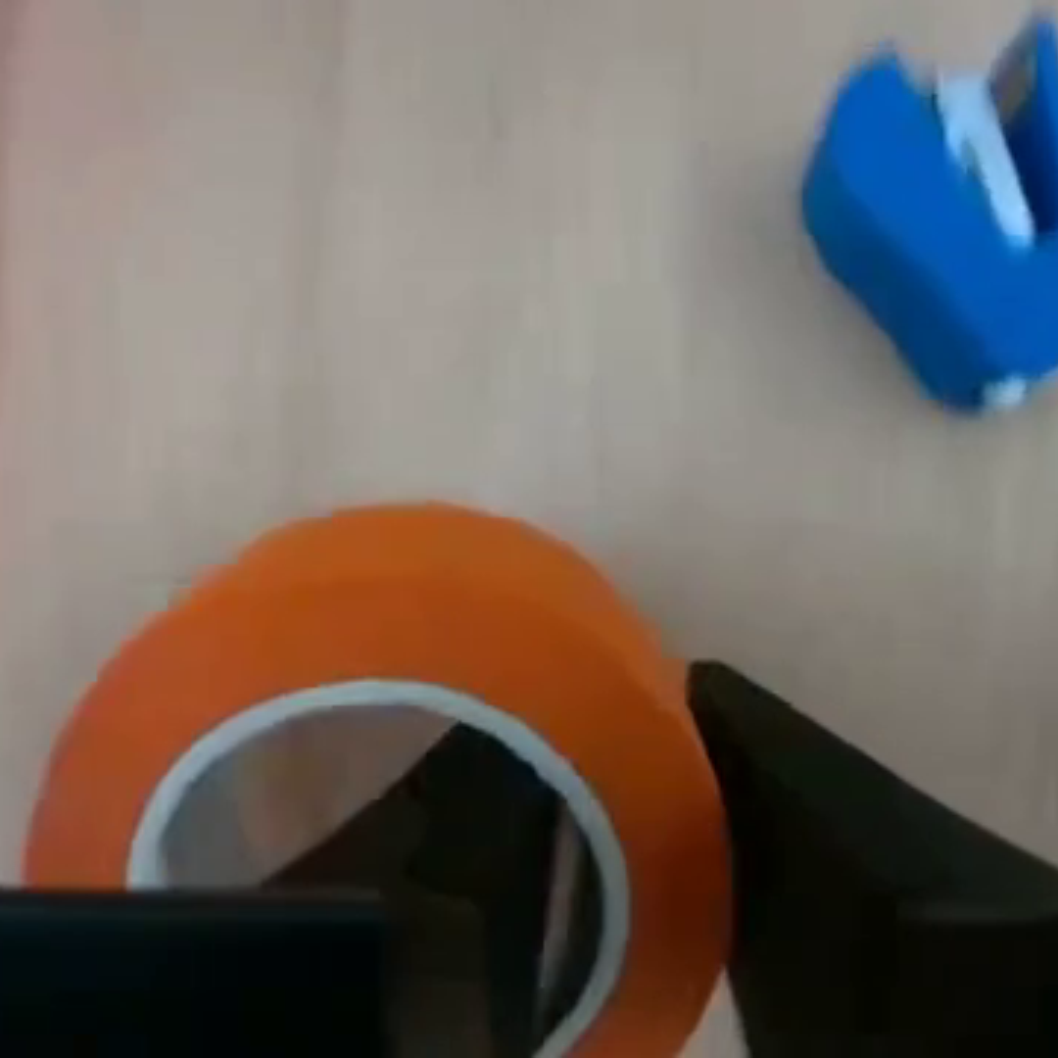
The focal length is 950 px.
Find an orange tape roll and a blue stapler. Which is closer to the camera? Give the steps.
Orange tape roll: pixel (424, 606), depth ~ 7.5 cm
Blue stapler: pixel (947, 195), depth ~ 10.0 cm
Compare the depths: 7.5 < 10.0
Closer to the camera: orange tape roll
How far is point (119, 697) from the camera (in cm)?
7.6
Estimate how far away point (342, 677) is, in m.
0.075
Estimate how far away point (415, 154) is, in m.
0.124
